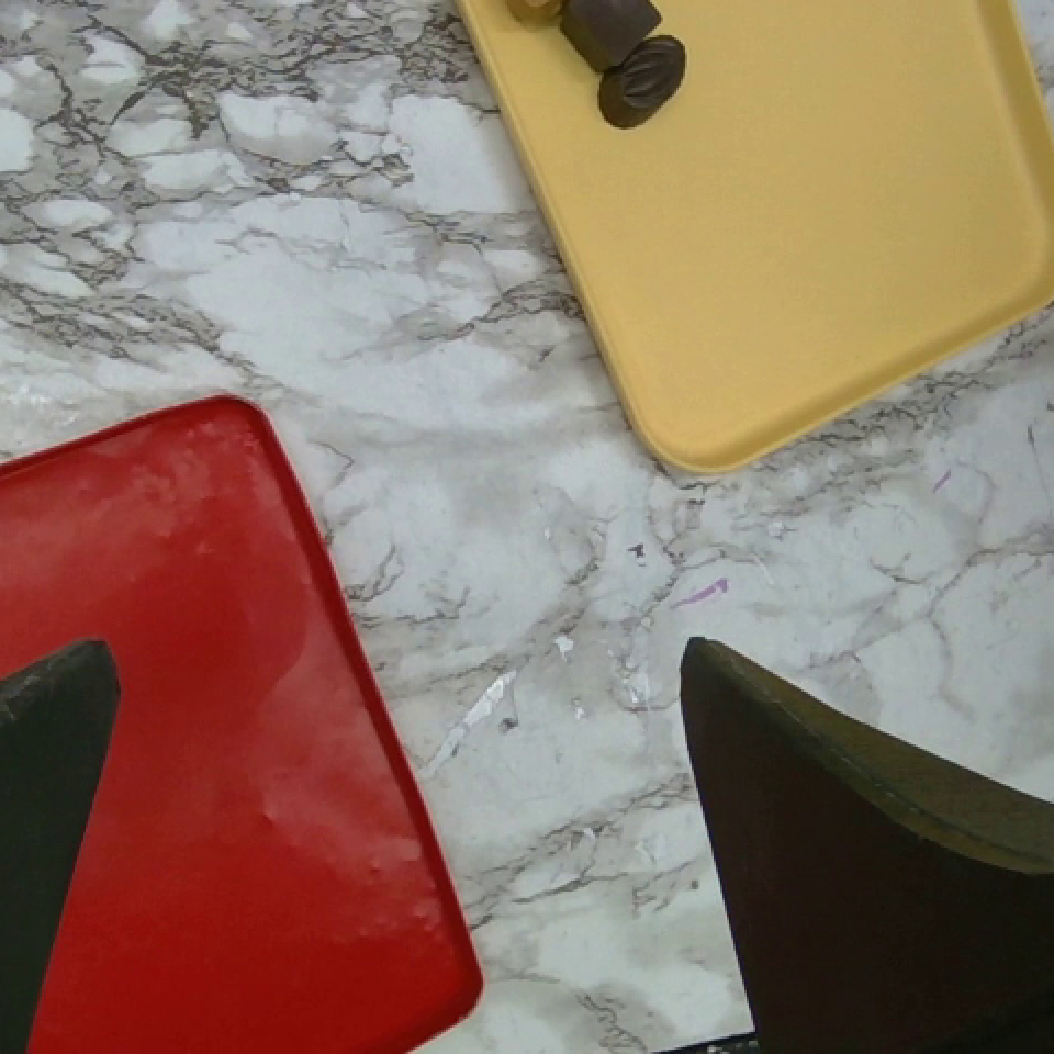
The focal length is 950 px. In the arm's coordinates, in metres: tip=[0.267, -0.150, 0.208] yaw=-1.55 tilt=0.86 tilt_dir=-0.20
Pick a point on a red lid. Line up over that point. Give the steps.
Red lid: at (51, 618)
Going straight down, the gripper lands at: (279, 571)
Gap right in the picture ~ -0.075 m
Gap up in the picture ~ -0.014 m
Picture right, in the arm's axes = (cos(yaw), sin(yaw)) = (cos(-1.55), sin(-1.55)) = (0.021, -1.000)
Picture up, in the arm's axes = (-sin(yaw), cos(yaw)) = (1.000, 0.021)
Move = gap right * picture right + gap up * picture up = -0.075 * (0.021, -1.000) + (-0.014) * (1.000, 0.021) = (-0.016, 0.075) m
New position = tip + move = (0.267, -0.150) + (-0.016, 0.075) = (0.251, -0.075) m
Distance to move = sqrt((-0.016)**2 + 0.075**2) = 0.077 m
Lined up to begin with (within 0.02 m)? 0.077 >= 0.02, so no
